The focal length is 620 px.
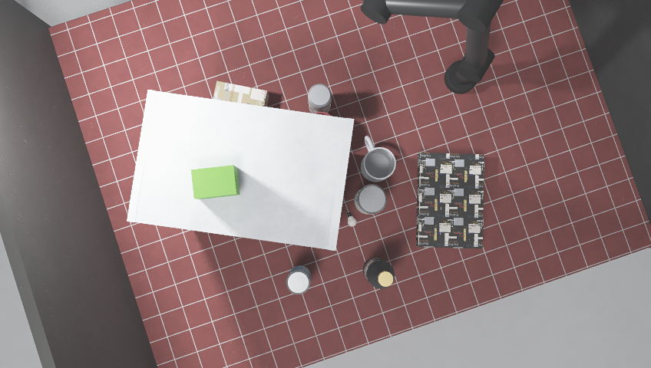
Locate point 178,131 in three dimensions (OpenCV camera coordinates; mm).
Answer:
(-239, -85, 1013)

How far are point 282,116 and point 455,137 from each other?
2.052 feet

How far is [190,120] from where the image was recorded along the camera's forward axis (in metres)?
1.014

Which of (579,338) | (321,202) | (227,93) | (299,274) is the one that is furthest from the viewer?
(579,338)

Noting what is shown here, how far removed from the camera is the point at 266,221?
1.007 meters

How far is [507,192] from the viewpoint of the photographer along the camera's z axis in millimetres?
1503

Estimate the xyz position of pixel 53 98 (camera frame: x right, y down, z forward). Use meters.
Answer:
(-0.604, -0.190, 1.384)

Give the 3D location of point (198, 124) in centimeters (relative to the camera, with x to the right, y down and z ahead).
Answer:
(-20.6, -9.7, 101.4)

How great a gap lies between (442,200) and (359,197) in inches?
8.74

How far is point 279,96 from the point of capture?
1.509m

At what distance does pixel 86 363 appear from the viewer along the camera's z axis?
110.5 cm

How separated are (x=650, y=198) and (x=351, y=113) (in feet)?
2.390

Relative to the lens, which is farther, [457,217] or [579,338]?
[579,338]

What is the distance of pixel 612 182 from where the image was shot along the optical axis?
150.8cm

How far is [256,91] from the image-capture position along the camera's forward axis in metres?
1.448

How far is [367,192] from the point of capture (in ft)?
4.517

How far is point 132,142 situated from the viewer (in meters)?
1.499

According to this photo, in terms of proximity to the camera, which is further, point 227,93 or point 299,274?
point 227,93

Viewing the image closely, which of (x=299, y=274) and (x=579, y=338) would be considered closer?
(x=299, y=274)

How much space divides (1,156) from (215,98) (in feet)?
1.681

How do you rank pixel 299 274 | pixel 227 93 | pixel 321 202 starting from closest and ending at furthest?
1. pixel 321 202
2. pixel 299 274
3. pixel 227 93

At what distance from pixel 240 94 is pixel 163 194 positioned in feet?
1.633

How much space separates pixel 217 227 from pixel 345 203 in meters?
0.540
